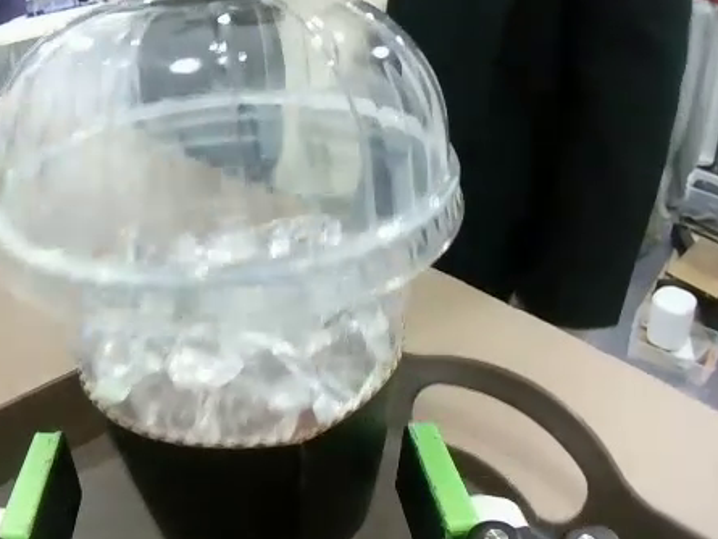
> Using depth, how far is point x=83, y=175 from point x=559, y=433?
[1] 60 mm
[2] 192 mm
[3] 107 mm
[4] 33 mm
[2]
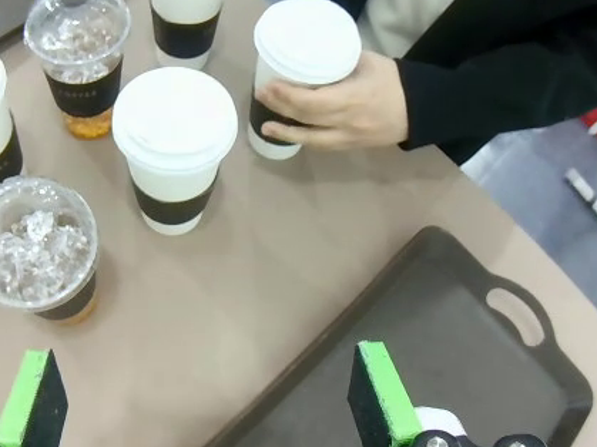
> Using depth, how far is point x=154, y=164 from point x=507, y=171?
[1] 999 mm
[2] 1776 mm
[2]
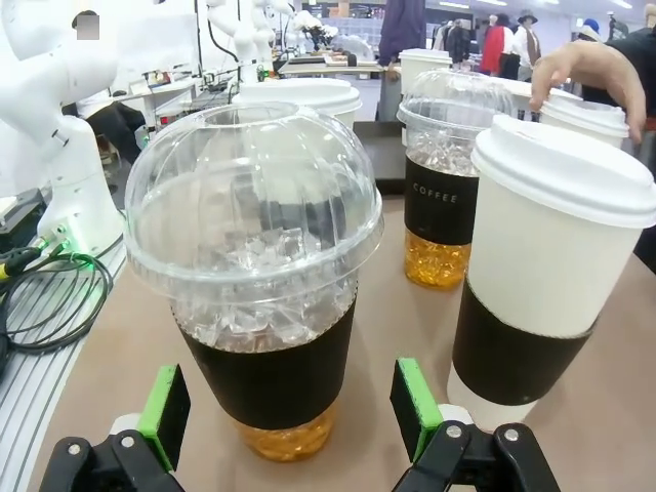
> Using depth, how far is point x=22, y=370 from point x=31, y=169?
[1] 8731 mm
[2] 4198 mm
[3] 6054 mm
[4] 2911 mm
[4]
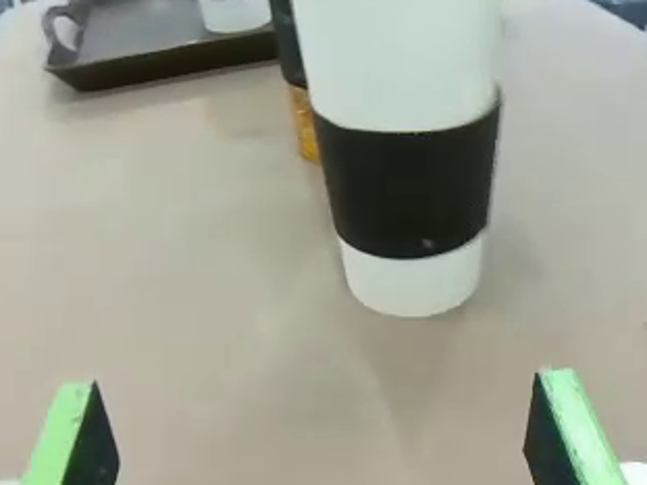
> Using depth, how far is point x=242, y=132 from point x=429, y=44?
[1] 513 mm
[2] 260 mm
[2]
